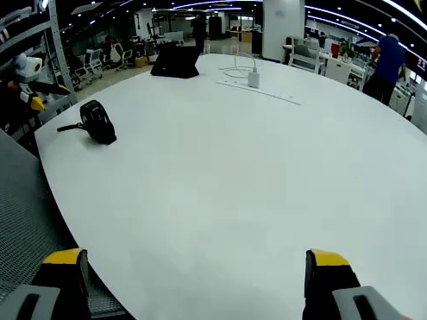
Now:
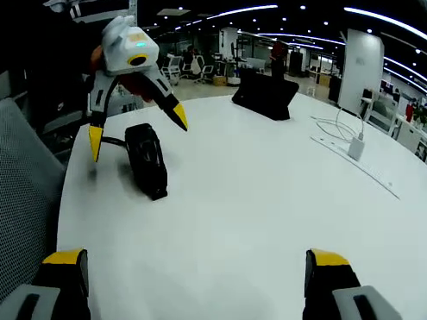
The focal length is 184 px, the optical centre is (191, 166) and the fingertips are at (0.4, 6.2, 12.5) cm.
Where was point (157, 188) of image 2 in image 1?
[108, 137]
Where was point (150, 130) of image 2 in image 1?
[96, 102]
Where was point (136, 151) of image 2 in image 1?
[90, 116]
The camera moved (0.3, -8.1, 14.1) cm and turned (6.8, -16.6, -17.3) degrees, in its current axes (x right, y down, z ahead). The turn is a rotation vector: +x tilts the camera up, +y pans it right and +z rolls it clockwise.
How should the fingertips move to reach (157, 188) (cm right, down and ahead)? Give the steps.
Match in image 1: (108, 137)
Lens distortion: too large to triangulate
Depth by eye: about 25.7 cm
Right of the camera = (x - centre x) * depth / focal length = (157 - 191) * 25.7 / 184 = -4.7 cm
Down from the camera = (y - centre y) * depth / focal length = (188 - 166) * 25.7 / 184 = 3.1 cm
From the fingertips = (right, down, depth) - fingertips = (-4.7, 3.1, 25.7) - (0.4, 6.2, 12.5) = (-5.1, -3.1, 13.2) cm
Would the fingertips close on that exact spot? no
